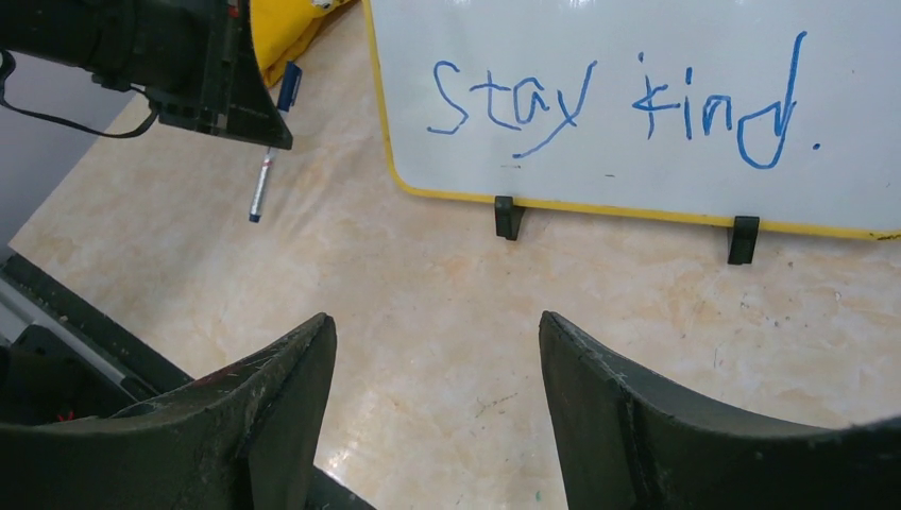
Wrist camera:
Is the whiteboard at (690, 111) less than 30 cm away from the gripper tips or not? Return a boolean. True
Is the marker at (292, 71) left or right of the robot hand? Left.
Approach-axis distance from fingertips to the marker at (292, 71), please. 290 mm.
